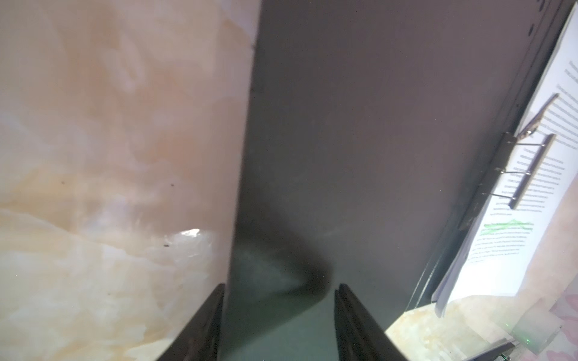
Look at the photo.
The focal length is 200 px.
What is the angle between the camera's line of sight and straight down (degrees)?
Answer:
31
